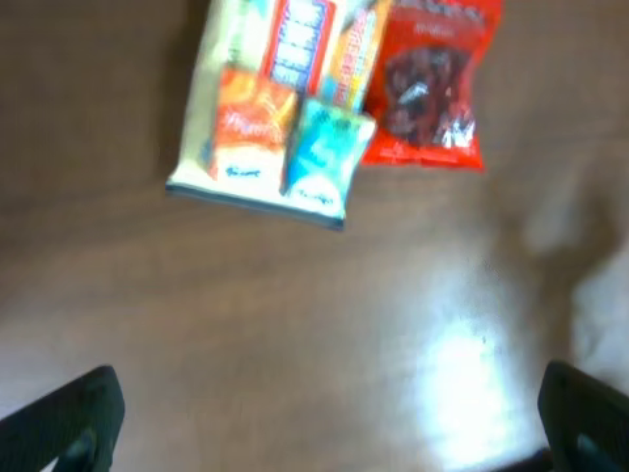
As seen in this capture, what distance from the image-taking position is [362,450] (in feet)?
1.309

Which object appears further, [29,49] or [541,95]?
[541,95]

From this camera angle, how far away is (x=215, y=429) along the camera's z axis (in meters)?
0.363

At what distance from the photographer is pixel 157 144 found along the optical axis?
0.322 m

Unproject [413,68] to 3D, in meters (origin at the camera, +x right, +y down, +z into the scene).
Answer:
(0.076, -0.128, 0.322)

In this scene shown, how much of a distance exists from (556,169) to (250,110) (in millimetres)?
302

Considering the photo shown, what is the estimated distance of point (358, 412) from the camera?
15.42 inches

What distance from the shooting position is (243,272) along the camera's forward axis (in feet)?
1.145

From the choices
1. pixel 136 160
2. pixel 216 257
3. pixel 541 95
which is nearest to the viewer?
pixel 136 160

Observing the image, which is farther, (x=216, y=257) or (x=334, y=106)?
(x=216, y=257)

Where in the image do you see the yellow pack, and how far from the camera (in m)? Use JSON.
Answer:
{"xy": [274, 110], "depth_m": 0.291}

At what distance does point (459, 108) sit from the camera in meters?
0.324

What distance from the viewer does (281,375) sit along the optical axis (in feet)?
1.211

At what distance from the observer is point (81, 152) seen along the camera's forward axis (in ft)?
1.023

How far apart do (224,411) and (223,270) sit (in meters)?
0.122

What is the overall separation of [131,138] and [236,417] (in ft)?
0.793

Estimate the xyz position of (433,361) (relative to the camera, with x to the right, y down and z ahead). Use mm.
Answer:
(113, 120, 401)

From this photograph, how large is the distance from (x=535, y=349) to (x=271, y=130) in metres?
0.346
